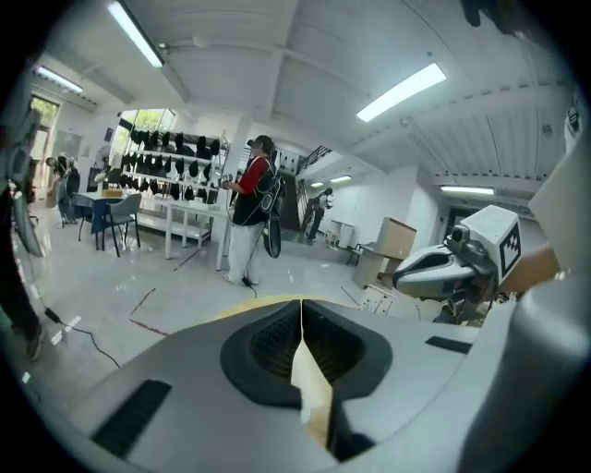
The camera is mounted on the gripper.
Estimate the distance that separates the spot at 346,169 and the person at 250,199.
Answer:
4.38 meters
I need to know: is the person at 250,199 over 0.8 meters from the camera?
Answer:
yes
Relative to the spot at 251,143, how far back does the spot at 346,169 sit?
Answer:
3.22 meters
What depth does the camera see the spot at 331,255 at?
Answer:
3.66 meters
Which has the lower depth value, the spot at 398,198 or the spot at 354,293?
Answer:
the spot at 354,293
